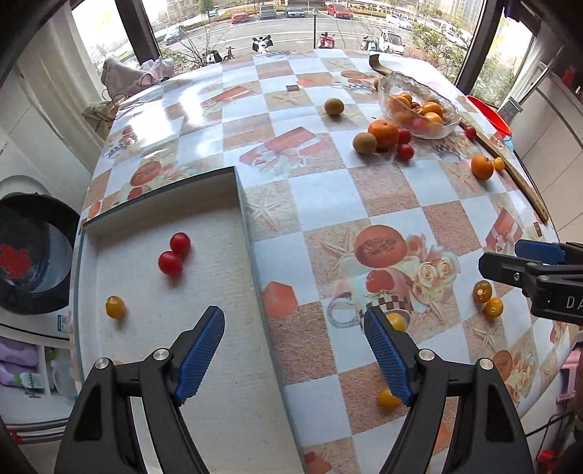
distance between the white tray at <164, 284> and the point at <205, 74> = 0.42 metres.
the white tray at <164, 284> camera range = 0.19 metres.
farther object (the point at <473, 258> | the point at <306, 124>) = The point at <306, 124>.
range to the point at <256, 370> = 0.16 metres.
